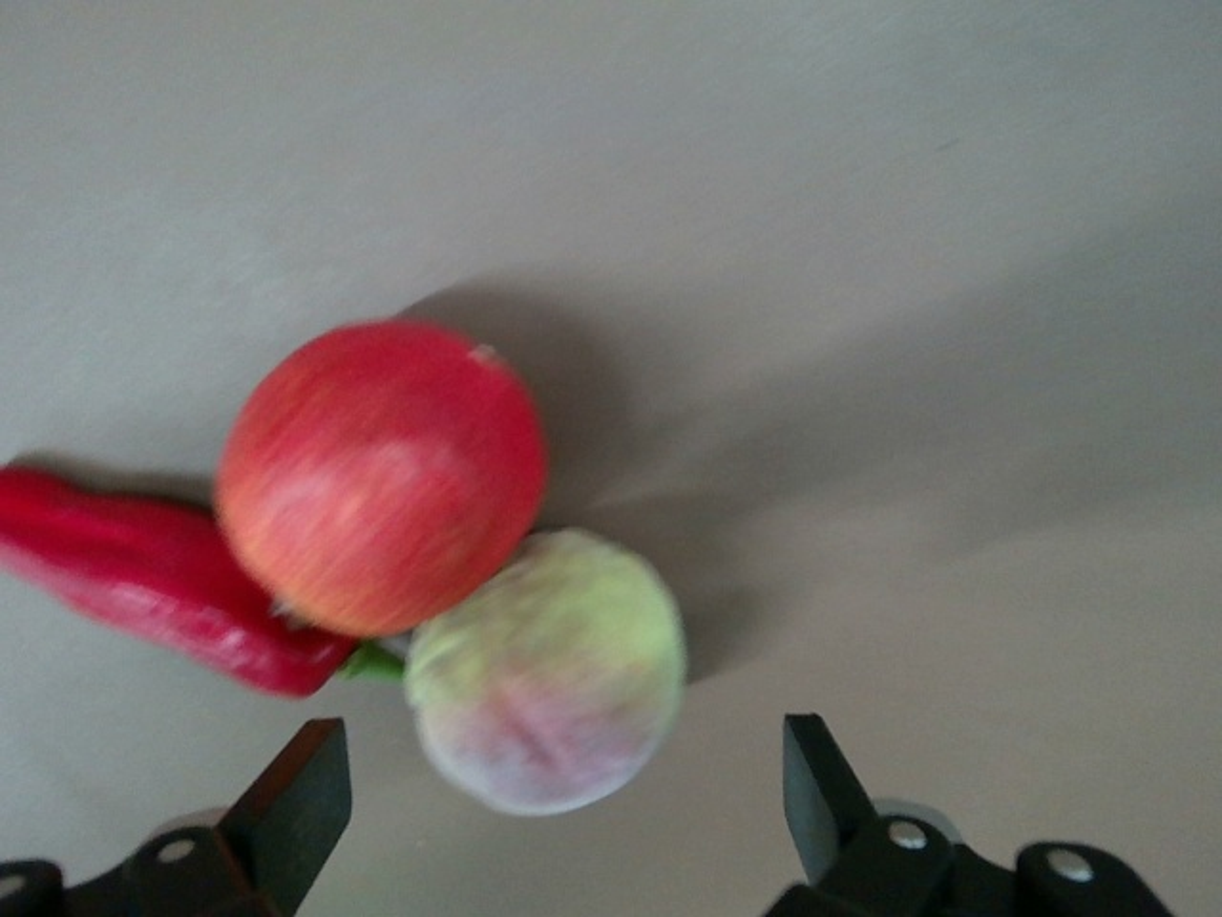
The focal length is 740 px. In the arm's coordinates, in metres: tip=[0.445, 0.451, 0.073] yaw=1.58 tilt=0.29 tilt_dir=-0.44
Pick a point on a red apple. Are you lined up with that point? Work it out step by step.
Red apple: at (379, 482)
Spot straight below the gripper: (581, 670)
Gap right in the image ≈ -0.040 m
Gap up in the image ≈ 0.054 m
Image right, in the arm's axes = (cos(yaw), sin(yaw)) = (cos(1.58), sin(1.58)) = (-0.009, 1.000)
Image up, in the arm's axes = (-sin(yaw), cos(yaw)) = (-1.000, -0.009)
Move = gap right * image right + gap up * image up = -0.040 * (-0.009, 1.000) + 0.054 * (-1.000, -0.009) = (-0.054, -0.040) m
Target = tip + move = (0.445, 0.451) + (-0.054, -0.040) = (0.391, 0.411) m
Distance to move = sqrt((-0.054)^2 + (-0.040)^2) = 0.067 m
Lined up (within 0.02 m)? 0.067 >= 0.02, so no
